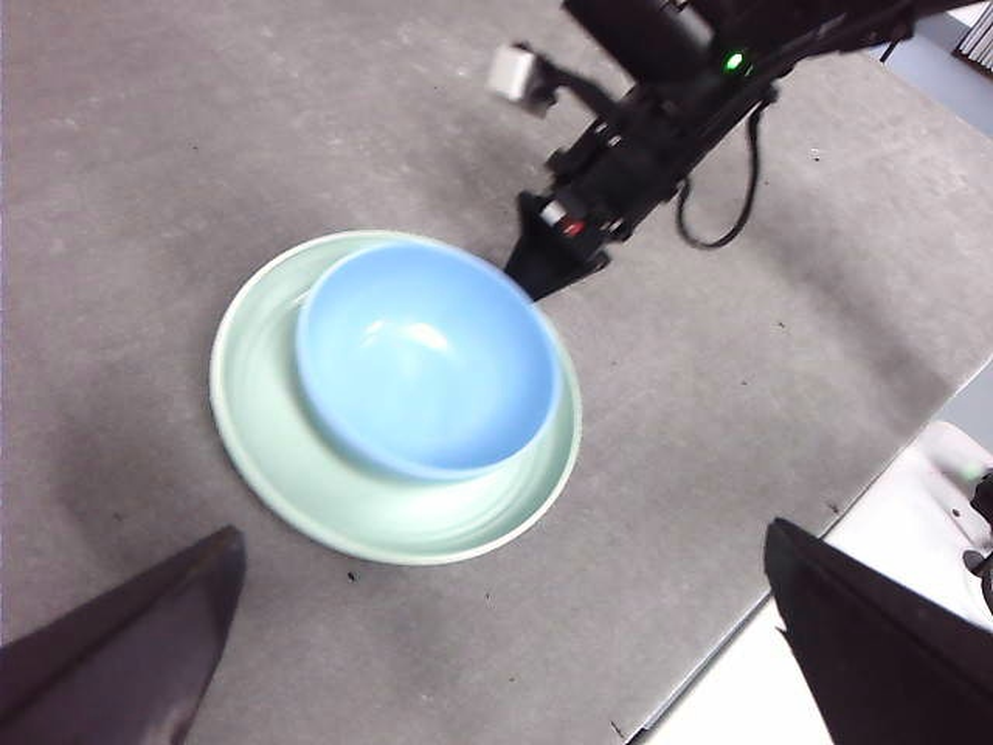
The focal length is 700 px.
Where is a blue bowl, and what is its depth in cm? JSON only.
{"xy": [429, 363], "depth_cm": 42.8}
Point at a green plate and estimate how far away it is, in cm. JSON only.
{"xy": [363, 512], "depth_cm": 37.1}
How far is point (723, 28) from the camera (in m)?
0.36
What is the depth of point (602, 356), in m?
0.51
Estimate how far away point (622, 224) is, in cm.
42.8
